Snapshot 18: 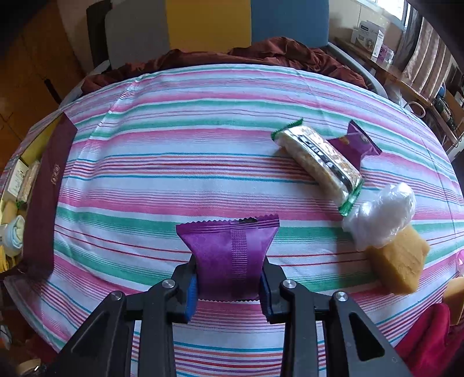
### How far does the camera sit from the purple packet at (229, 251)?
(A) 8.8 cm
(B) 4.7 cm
A

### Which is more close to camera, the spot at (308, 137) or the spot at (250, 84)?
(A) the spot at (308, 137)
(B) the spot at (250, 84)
A

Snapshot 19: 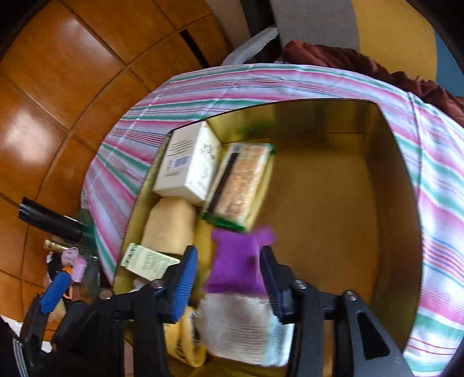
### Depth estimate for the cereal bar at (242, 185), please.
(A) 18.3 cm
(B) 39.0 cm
A

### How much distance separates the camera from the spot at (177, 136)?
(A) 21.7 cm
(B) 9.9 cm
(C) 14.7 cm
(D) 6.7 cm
A

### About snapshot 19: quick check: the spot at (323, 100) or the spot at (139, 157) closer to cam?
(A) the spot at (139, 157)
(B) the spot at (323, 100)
B

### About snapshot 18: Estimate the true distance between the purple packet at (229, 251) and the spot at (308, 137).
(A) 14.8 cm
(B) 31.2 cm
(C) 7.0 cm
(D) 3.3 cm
A

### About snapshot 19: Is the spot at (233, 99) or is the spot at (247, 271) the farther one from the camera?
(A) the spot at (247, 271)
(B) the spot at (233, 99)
B

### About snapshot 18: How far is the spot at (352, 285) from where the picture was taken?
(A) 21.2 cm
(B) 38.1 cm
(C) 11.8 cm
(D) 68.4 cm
C

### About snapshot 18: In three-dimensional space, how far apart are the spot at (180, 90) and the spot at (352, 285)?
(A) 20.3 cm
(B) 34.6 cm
B

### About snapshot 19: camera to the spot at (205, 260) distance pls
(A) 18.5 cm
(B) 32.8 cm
A

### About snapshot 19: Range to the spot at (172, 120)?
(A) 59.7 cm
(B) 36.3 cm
B

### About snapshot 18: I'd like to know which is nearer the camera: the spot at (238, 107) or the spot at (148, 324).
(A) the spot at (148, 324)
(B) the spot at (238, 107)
A

